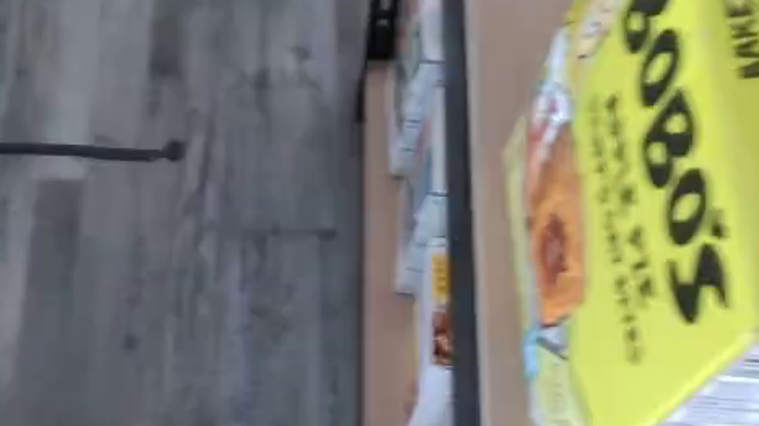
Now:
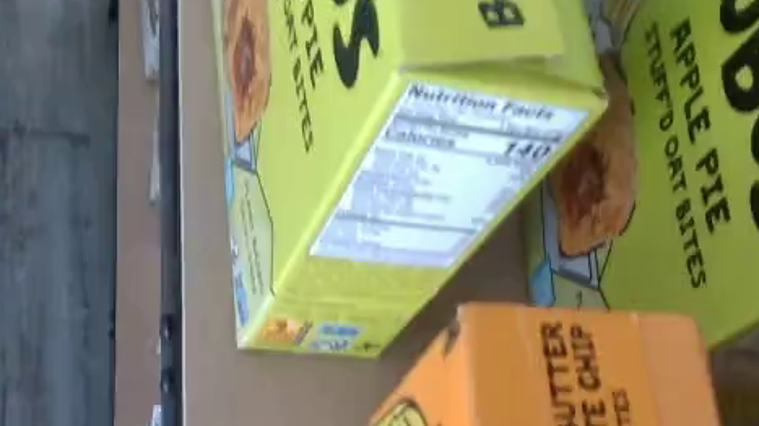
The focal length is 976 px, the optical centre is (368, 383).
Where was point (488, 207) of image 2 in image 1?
out of view
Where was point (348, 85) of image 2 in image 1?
[686, 319]
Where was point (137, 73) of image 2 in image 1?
[382, 172]
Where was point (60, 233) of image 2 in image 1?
[312, 325]
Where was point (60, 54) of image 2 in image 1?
[311, 157]
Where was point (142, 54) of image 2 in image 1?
[387, 154]
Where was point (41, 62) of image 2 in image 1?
[294, 166]
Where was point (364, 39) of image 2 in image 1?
[708, 286]
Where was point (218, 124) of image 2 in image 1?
[515, 297]
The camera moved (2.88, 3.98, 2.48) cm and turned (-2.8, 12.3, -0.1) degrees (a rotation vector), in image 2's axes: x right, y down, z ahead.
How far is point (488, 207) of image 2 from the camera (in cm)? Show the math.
In image 1: out of view, so can't triangulate
Depth: about 24.3 cm
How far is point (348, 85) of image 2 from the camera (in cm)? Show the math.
In image 1: (686, 319)
Lens distortion: small
Corrected for the turn = (686, 319) rotated by (2.8, -12.3, 0.1) degrees = (467, 275)
Shift in y = 275 - 85 = 190 px
Pixels from centre = 275 - 383 = -108 px
Depth = (focal length * move down - pixels from centre * move ahead) / shift = (976 * 3.98 - (-108) * 2.48) / 190 = (3884.48 - (-267.84)) / 190 = 4152.32 / 190 = 21.9 cm
